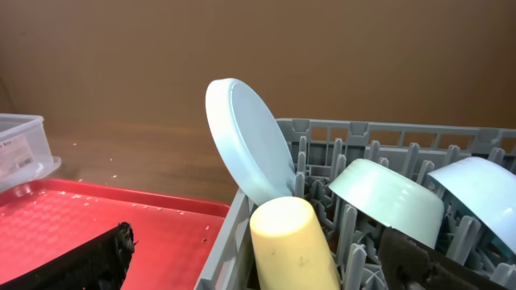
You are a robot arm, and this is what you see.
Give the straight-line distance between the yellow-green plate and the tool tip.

no yellow-green plate visible

